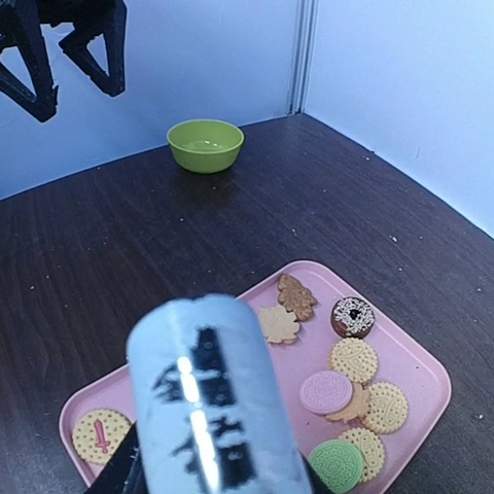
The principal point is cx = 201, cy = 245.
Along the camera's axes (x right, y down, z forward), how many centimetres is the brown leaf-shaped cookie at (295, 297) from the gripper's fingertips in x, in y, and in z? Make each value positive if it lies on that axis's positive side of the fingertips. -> 9.1, -0.2, 24.2
